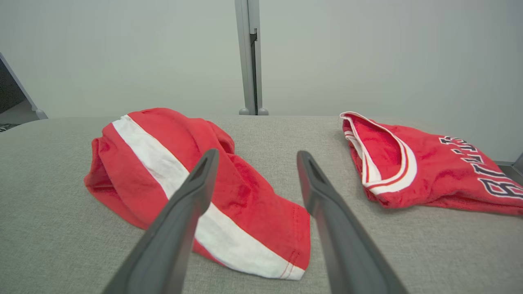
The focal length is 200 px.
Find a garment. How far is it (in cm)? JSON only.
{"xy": [253, 228], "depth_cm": 18.9}
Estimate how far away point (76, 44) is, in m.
0.681
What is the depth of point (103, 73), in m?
0.737
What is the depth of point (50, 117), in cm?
90.0
